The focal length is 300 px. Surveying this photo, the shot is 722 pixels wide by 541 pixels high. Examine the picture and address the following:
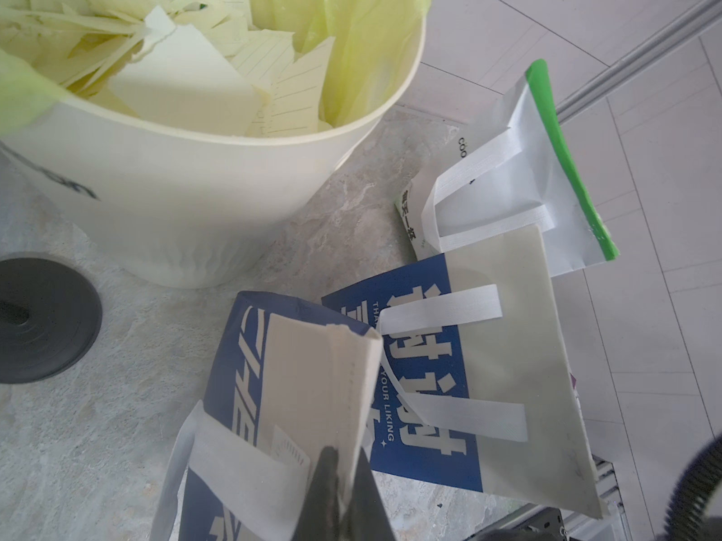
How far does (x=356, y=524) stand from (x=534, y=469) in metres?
0.23

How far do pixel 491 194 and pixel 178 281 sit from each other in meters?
0.36

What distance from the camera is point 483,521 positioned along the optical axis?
0.47m

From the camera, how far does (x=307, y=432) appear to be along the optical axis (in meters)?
0.10

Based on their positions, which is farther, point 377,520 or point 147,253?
point 147,253

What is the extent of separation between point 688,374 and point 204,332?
0.81m

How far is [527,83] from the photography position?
314mm

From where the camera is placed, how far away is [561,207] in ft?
1.06

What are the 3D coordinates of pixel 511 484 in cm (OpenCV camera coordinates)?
(11.6, 15.5, 23.4)

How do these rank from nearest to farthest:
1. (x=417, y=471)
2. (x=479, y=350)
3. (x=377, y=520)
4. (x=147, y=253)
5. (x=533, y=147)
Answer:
(x=377, y=520) → (x=147, y=253) → (x=479, y=350) → (x=417, y=471) → (x=533, y=147)

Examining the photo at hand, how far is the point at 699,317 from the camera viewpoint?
1.828 ft

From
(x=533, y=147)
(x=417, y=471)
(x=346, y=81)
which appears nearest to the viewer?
(x=346, y=81)

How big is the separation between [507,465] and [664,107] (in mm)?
703

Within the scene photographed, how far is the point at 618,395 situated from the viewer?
0.65 m

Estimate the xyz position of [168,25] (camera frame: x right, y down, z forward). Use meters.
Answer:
(-0.114, -0.135, 0.176)

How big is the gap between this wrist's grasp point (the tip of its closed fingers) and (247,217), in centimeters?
12.2

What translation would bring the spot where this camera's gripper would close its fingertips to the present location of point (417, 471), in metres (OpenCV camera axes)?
(0.059, 0.126, 0.192)

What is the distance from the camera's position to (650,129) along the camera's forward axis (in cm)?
61.3

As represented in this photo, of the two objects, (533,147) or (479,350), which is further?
(533,147)

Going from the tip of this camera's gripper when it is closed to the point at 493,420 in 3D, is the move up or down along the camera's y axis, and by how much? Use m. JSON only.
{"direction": "down", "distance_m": 0.057}

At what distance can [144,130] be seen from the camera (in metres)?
0.09

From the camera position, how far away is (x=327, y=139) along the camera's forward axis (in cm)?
12.7

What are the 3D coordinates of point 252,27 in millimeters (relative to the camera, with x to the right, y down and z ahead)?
(-100, -206, 277)

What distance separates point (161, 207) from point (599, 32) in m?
0.76

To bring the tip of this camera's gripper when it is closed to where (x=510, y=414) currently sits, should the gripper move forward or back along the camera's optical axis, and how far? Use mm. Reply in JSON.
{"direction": "forward", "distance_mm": 142}

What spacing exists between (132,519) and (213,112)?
35.4 cm

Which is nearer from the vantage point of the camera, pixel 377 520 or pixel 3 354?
pixel 377 520
